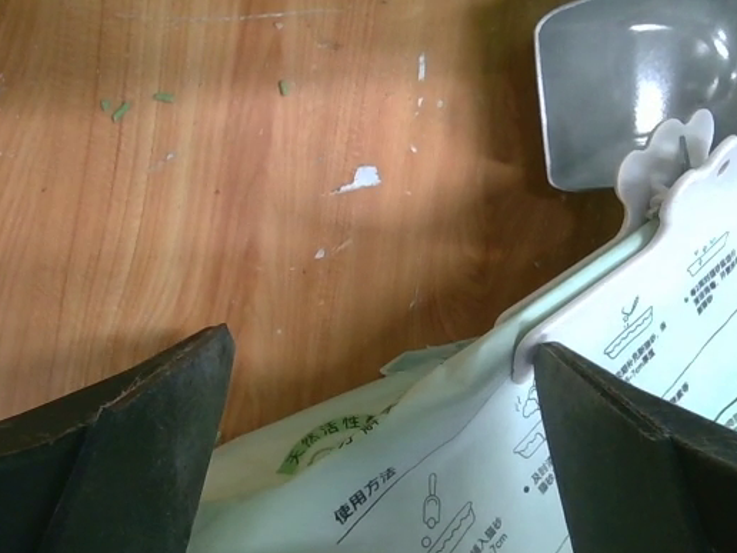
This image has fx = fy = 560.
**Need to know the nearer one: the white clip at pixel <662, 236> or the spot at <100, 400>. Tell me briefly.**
The spot at <100, 400>, I think.

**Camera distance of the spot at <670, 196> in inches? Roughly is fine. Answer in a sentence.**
Its depth is about 6 inches.

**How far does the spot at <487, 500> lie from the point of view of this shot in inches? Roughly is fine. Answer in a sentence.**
The camera is 6 inches from the spot at <487, 500>.

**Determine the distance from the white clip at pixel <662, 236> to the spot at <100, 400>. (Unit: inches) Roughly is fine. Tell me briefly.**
Straight line: 6 inches.

